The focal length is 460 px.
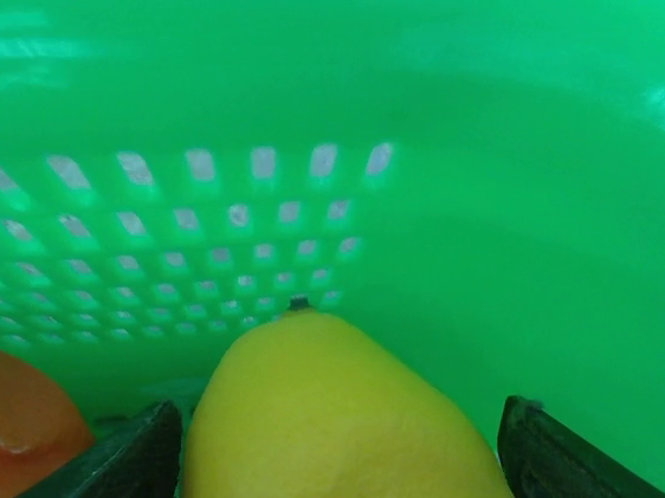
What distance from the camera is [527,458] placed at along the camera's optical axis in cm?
8.1

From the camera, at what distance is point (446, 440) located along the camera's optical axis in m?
0.080

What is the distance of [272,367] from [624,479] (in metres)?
0.058

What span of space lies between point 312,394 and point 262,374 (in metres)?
0.012

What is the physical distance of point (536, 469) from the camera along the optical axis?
0.254ft

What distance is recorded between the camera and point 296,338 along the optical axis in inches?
3.66

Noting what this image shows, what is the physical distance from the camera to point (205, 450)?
8.4 cm

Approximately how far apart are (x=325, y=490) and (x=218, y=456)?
0.070ft

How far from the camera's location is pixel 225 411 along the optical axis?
0.086 metres

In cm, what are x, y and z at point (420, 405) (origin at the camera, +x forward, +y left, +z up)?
(8.4, -1.6, -2.8)

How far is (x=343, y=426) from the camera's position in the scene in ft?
0.249

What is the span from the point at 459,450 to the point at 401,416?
0.040 feet

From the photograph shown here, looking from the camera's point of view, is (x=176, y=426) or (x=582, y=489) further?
(x=176, y=426)

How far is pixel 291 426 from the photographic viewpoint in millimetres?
77

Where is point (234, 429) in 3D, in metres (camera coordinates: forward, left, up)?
(0.081, 0.017, -0.032)

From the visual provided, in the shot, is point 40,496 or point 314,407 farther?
point 314,407

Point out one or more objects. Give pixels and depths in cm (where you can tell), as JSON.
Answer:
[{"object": "basket", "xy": [444, 148]}, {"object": "yellow fruit", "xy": [336, 401], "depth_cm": 7.9}]
